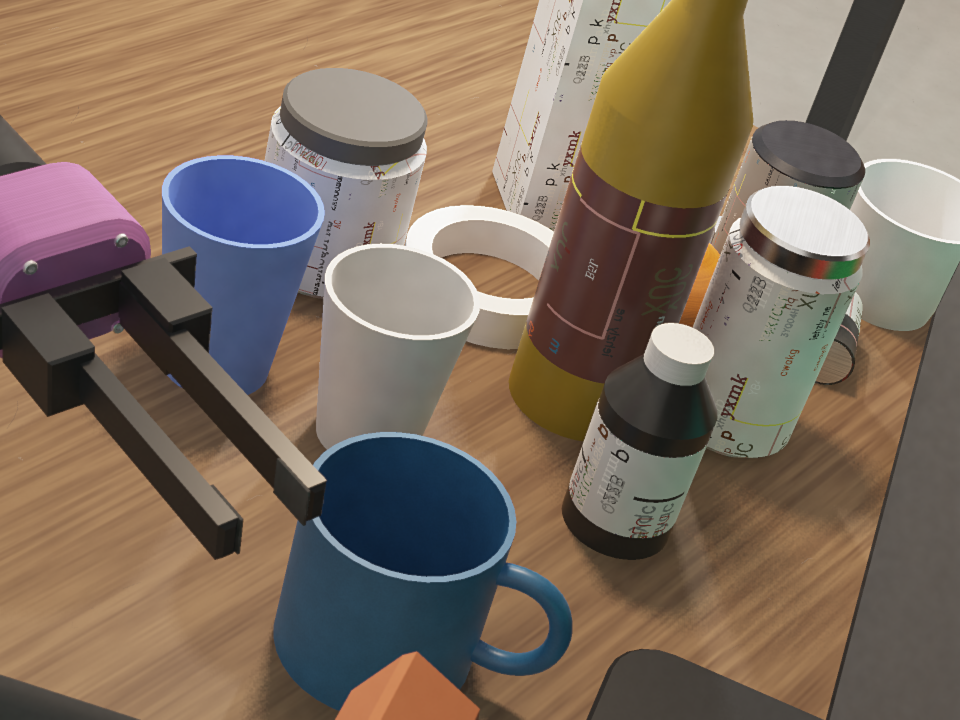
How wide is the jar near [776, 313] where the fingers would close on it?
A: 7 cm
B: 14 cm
A
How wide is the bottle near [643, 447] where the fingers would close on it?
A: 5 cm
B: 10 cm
A
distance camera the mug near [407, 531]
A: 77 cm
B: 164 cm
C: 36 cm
A
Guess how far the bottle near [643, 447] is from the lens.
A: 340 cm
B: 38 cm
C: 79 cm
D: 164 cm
C
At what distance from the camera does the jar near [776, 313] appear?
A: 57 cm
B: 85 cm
B
